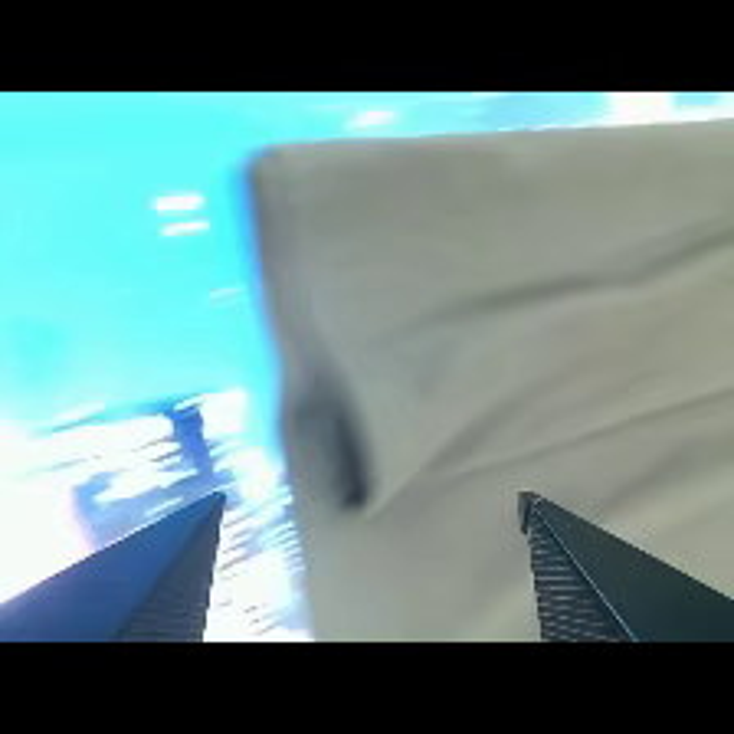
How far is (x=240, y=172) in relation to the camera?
33.3cm

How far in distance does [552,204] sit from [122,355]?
0.21 metres

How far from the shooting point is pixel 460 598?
14.61 inches

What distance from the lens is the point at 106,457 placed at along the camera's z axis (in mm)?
318

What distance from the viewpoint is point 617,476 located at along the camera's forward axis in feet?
1.31

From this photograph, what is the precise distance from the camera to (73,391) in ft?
1.03

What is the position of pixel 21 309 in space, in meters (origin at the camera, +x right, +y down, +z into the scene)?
(-0.125, -0.027, 0.306)

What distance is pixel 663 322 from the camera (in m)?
0.41

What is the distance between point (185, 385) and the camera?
328mm

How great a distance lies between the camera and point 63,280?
31.1cm

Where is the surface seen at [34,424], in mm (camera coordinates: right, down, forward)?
(-121, 18, 309)

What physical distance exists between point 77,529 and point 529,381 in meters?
0.22

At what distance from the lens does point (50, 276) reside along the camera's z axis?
30.9 centimetres

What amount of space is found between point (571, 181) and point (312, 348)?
15.6 centimetres

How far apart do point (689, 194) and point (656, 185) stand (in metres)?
0.02

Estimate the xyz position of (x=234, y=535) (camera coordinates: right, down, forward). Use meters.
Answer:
(-0.046, 0.067, 0.336)

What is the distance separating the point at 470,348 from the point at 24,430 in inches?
7.77

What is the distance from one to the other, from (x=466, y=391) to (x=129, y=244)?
16.5 centimetres
